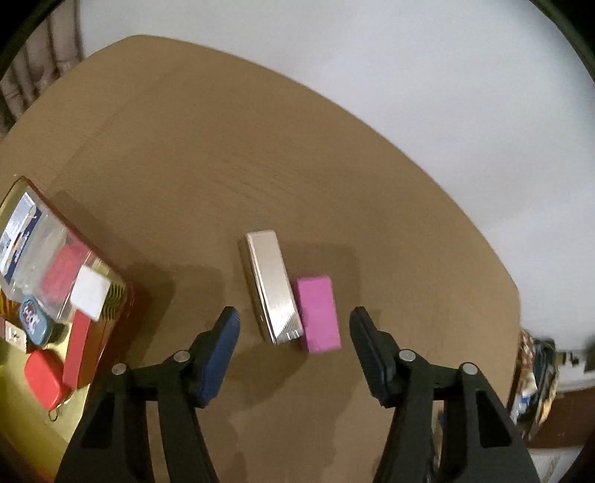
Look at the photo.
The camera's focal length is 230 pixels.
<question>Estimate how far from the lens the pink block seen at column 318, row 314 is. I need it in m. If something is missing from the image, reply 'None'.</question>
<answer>0.17 metres.</answer>
